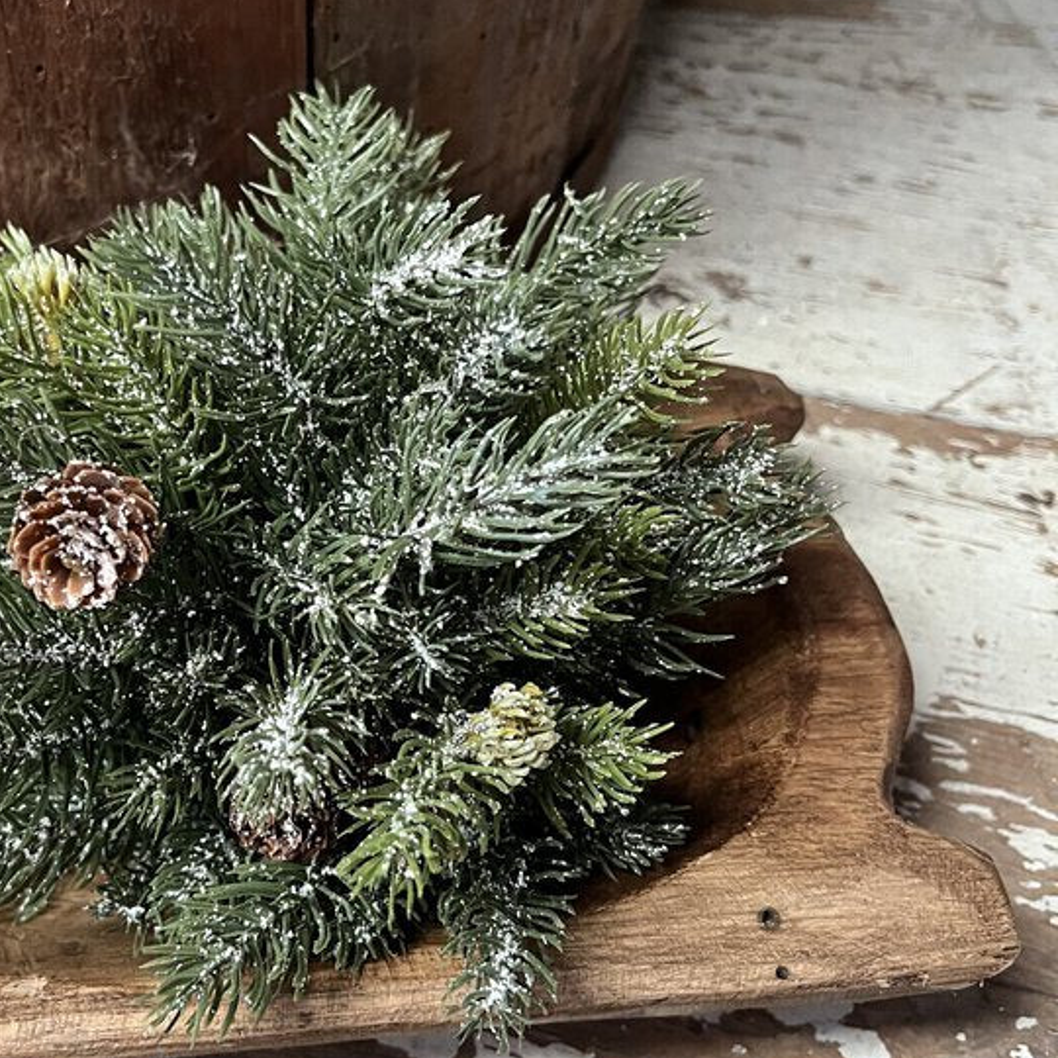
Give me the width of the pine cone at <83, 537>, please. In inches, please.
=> roughly 1.3 inches
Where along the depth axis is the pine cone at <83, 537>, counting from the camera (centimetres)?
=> roughly 42.5 centimetres
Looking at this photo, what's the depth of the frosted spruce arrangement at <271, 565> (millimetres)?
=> roughly 465 millimetres
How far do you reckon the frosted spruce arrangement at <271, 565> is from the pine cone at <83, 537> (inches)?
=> roughly 2.2 inches
